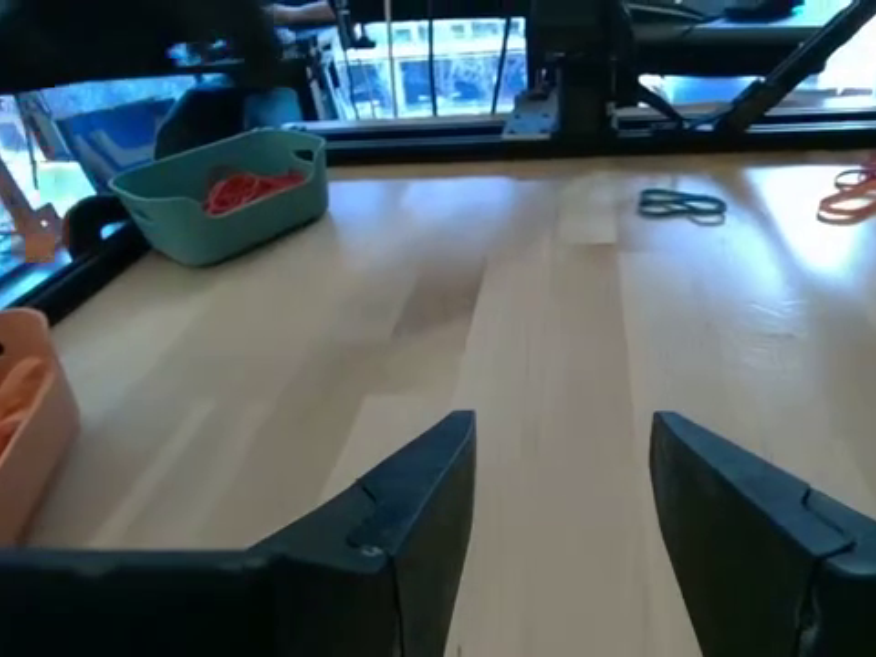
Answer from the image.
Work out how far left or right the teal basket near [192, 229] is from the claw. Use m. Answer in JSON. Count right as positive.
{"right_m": -0.239}

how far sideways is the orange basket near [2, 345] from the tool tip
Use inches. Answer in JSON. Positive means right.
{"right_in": -10.4}

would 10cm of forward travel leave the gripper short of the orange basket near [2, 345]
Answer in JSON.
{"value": true}

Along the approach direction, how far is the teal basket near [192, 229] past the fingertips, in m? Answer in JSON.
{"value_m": 0.321}

